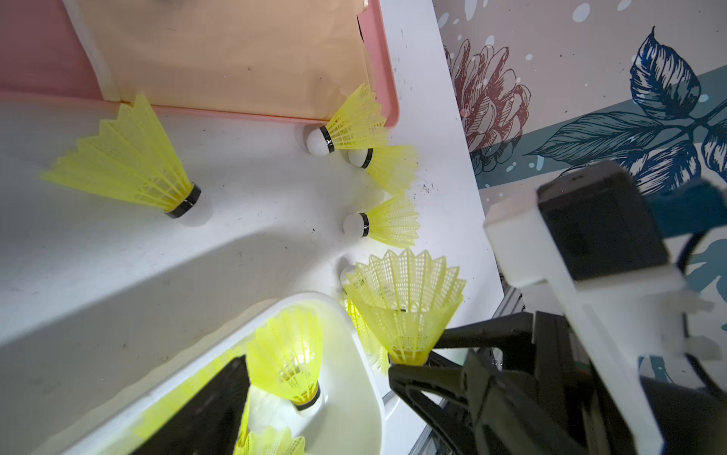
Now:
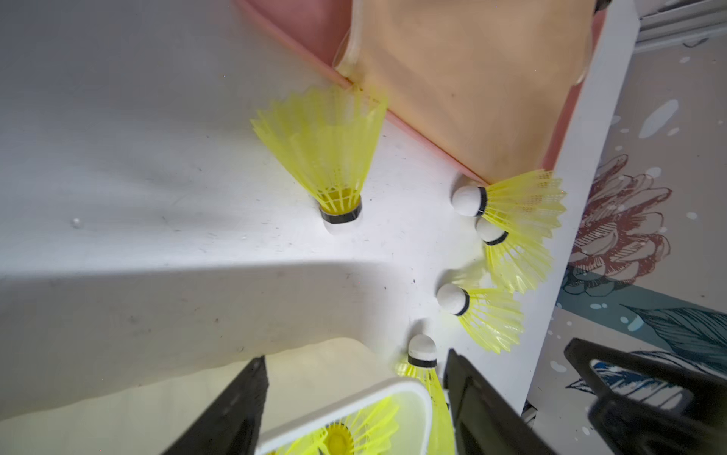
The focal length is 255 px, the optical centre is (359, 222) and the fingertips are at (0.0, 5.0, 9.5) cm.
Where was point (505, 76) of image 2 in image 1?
[292, 31]
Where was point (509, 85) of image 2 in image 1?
[301, 36]
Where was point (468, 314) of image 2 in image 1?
[379, 229]
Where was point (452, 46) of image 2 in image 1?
[221, 31]
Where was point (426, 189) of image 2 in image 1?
[277, 152]
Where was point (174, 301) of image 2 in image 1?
[70, 347]
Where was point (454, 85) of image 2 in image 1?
[245, 60]
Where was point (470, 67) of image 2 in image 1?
[251, 40]
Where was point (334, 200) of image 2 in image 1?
[160, 196]
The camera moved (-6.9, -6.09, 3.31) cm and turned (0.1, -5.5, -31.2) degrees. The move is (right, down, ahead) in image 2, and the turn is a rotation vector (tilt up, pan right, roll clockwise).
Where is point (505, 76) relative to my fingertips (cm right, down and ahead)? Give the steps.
Match in image 1: (292, 31)
Lens distortion: small, but non-square pixels can throw off triangulation
Depth ≈ 22.2 cm
Right of the camera ≈ 12.7 cm
Down from the camera ≈ -12.0 cm
From the fingertips = (right, down, depth) − fingertips = (12.7, -12.0, 22.2) − (0.0, 5.0, 9.5) = (12.7, -17.0, 12.7) cm
Would closing now pinch that exact spot? no
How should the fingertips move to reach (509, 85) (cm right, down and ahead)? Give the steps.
Match in image 1: (301, 36)
Lens distortion: small, but non-square pixels can throw off triangulation
Depth ≈ 22.8 cm
Right of the camera ≈ 13.5 cm
Down from the camera ≈ -11.5 cm
From the fingertips = (right, down, depth) − fingertips = (13.5, -11.5, 22.8) − (0.0, 5.0, 9.5) = (13.5, -16.5, 13.3) cm
Would closing now pinch that exact spot? no
